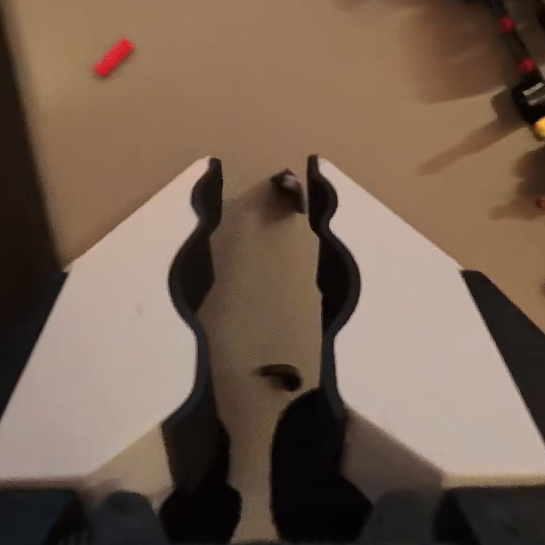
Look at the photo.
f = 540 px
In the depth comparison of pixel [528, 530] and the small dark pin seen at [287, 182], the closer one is pixel [528, 530].
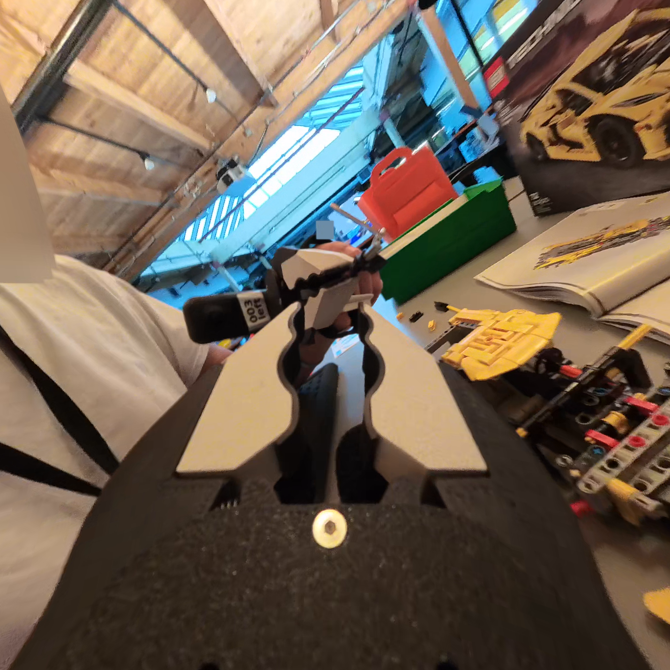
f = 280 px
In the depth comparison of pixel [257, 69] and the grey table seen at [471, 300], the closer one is the grey table seen at [471, 300].
